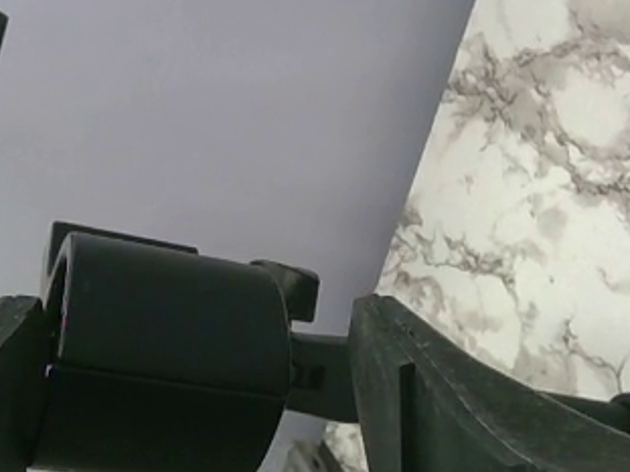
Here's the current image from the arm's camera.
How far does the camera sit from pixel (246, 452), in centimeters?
13.9 cm

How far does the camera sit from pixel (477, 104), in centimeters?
65.6 cm

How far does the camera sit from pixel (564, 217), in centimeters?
52.8 cm

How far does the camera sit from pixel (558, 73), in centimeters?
56.9 cm

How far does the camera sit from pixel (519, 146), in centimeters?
58.8 cm

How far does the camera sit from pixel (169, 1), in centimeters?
66.3 cm

